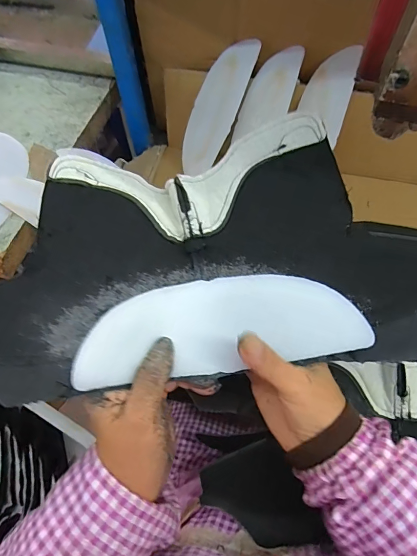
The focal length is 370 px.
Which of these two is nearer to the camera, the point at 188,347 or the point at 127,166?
the point at 188,347

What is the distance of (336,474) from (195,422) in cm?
31.6

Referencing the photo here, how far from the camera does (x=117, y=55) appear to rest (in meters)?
0.49

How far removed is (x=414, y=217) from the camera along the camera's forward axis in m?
0.56

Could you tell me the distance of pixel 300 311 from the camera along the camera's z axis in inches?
10.90

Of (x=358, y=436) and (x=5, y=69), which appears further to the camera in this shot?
(x=5, y=69)

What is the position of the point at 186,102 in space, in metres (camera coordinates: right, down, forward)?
(-0.034, -0.275, 0.576)

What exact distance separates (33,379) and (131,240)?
0.12m

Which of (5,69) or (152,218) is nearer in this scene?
(152,218)

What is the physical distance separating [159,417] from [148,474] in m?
0.04

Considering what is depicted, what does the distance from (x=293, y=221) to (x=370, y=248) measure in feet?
0.20

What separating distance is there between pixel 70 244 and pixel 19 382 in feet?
0.35

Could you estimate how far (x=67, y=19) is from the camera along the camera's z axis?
751mm

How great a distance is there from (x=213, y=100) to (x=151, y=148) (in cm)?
14.2

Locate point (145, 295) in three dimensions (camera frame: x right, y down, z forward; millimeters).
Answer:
(-48, 13, 277)

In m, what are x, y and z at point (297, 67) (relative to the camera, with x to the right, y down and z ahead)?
(0.119, -0.283, 0.494)

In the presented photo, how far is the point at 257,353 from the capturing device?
25.4cm

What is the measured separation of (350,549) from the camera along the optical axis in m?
0.26

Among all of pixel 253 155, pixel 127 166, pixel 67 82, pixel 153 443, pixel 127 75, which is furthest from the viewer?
pixel 67 82

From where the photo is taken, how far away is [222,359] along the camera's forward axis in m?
0.29

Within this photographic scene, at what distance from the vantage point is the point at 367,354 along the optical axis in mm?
255

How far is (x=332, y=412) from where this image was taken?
26.0 cm

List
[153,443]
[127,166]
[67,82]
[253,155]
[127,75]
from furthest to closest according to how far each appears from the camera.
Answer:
1. [67,82]
2. [127,166]
3. [127,75]
4. [253,155]
5. [153,443]
